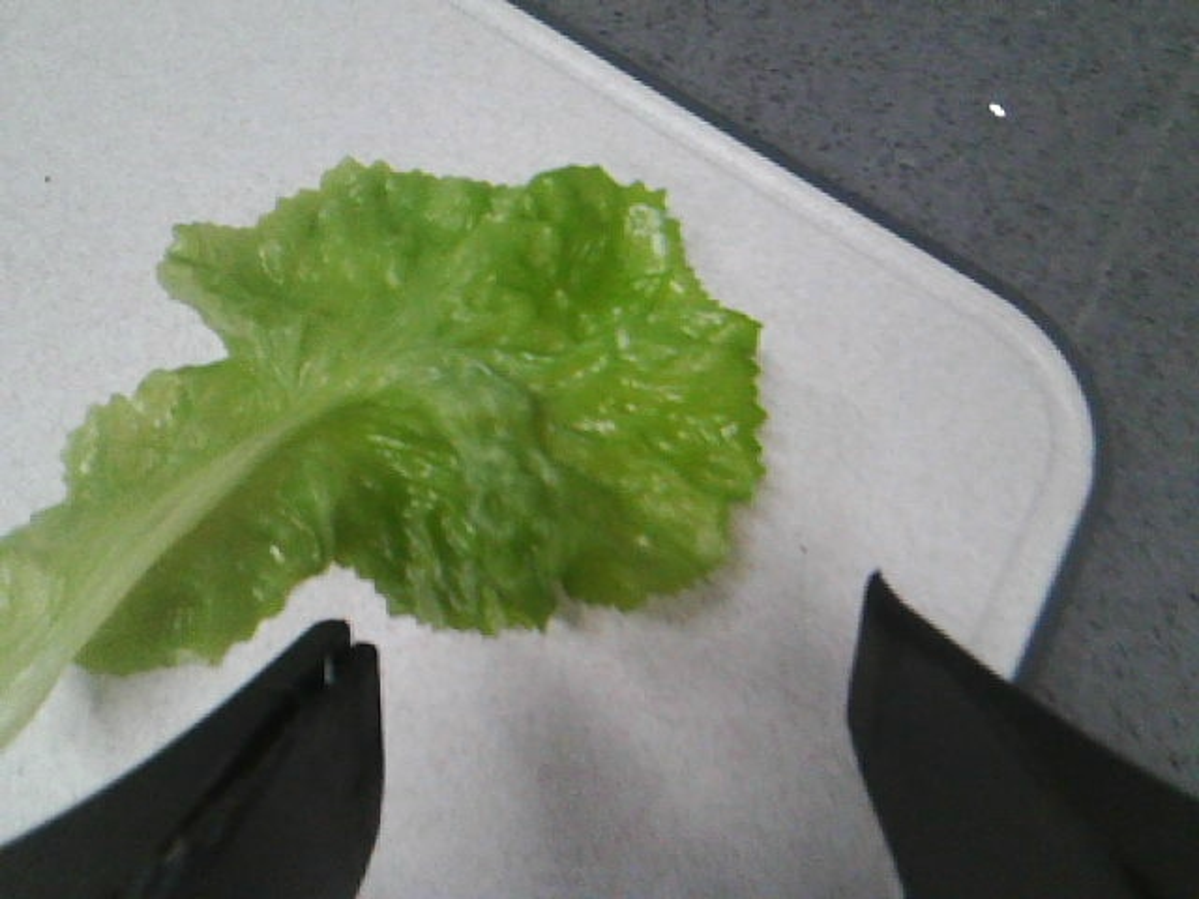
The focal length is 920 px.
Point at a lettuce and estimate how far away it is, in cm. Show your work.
Position in the image: (429, 461)
Opposite edges: (67, 450), (758, 347)
Size in the image = √((758 - 67)² + (450 - 347)²) = 699 px
Real size ≈ 14.0 cm
Distance = focal length · real size / size in the image = 920 · 14.0 / 699 = 18.4 cm
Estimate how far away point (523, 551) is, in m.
0.179
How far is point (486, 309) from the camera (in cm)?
19.3
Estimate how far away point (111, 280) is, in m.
0.206
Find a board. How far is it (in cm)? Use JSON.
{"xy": [902, 450], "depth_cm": 21.6}
